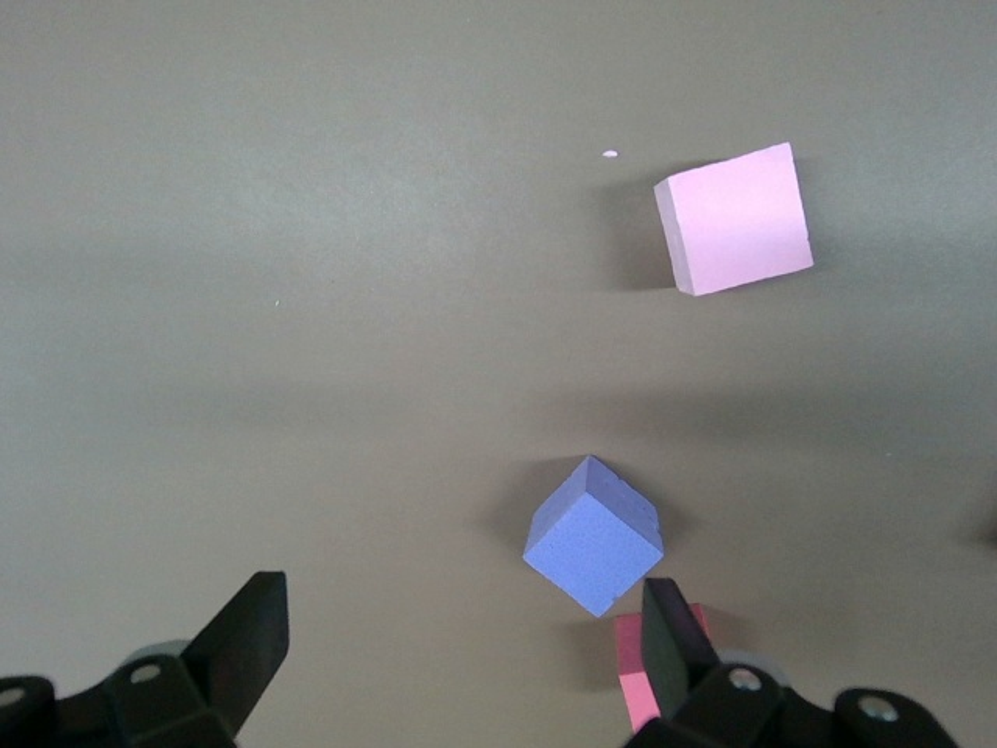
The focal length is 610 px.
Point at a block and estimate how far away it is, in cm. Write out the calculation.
Position in the image: (732, 214)
Edges: (720, 162), (750, 282)
Size in pixels = sqrt((750 - 720)^2 + (282 - 162)^2) = 124 px
Real size: about 6.1 cm
Distance = focal length * real size / size in pixels = 610 * 6.1 / 124 = 30.0 cm
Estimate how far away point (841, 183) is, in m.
0.34
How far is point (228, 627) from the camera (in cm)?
12.2
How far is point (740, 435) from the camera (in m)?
0.39
